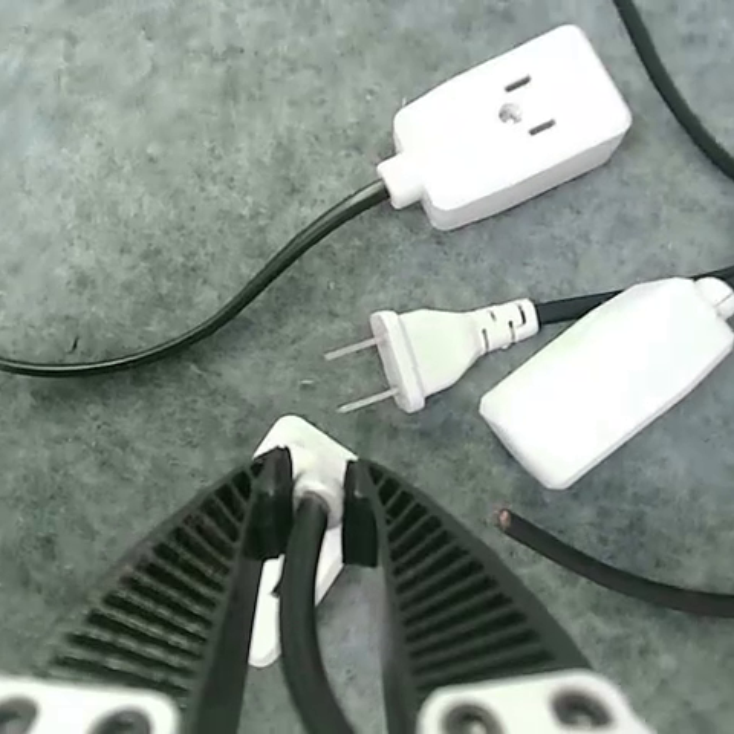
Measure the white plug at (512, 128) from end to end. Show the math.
True span ~ 5.6 cm
Edge pixels: (386, 188), (612, 81)
Span in pixels = sqrt((612 - 386)**2 + (188 - 81)**2) = 250 px
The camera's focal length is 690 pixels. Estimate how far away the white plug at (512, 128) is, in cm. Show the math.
Depth = focal length * true span / span in pixels = 690 * 5.6 / 250 = 15.5 cm
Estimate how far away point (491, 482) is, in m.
0.17
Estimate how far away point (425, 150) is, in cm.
15.9
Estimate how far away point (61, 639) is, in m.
0.08
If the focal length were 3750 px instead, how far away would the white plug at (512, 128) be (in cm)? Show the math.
Depth = focal length * true span / span in pixels = 3750 * 5.6 / 250 = 84.0 cm
